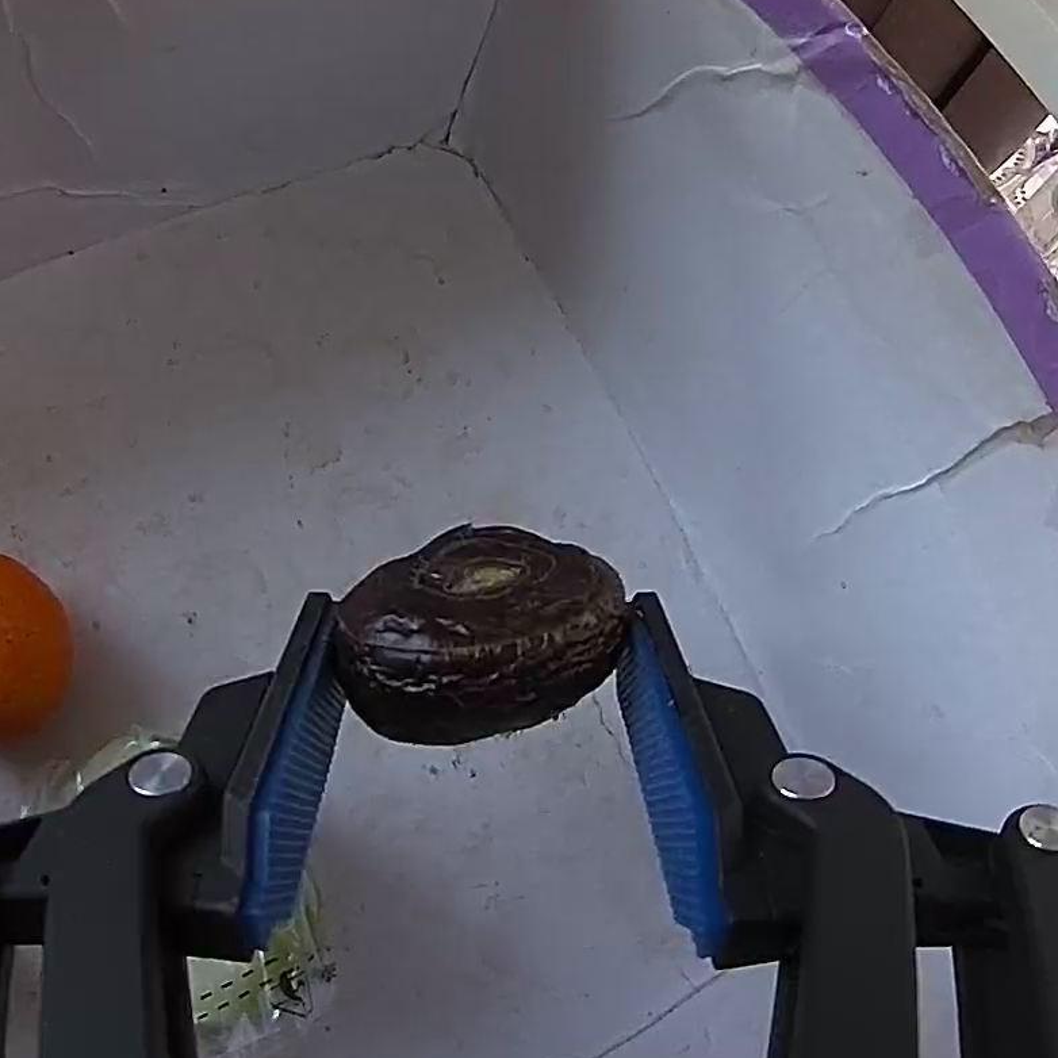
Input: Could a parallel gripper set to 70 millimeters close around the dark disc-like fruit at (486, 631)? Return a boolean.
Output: true
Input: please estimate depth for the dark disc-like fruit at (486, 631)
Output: 102 millimeters
